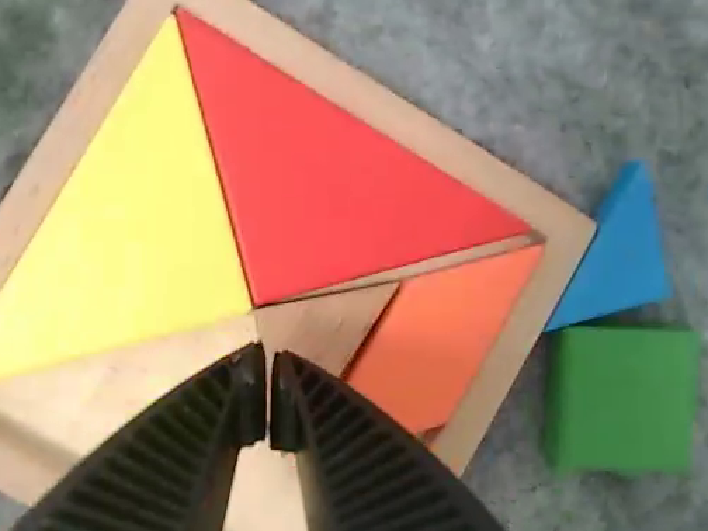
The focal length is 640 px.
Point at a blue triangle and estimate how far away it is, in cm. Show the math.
Position in the image: (621, 257)
Edges: (592, 244), (665, 277)
Size in the image = √((665 - 592)² + (277 - 244)²) = 80 px
Real size ≈ 2.1 cm
Depth = focal length × real size / size in the image = 640 × 2.1 / 80 = 16.8 cm
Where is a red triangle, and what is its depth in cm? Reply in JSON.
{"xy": [319, 180], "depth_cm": 15.0}
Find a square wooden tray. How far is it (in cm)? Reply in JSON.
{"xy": [68, 128], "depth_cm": 14.4}
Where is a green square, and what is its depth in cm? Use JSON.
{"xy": [621, 398], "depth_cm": 16.0}
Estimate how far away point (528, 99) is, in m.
0.164
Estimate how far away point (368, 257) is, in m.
0.151
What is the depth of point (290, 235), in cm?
14.9
